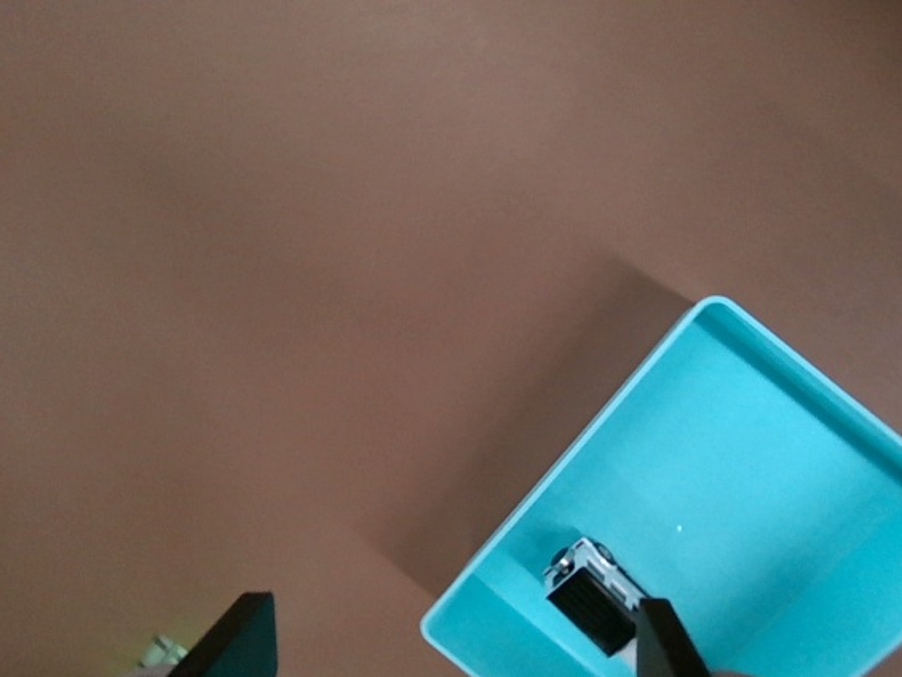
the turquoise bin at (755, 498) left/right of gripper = right
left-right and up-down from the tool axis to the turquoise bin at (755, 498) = 22.1 cm right, 7.1 cm down
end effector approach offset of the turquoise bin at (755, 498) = 32.9 cm
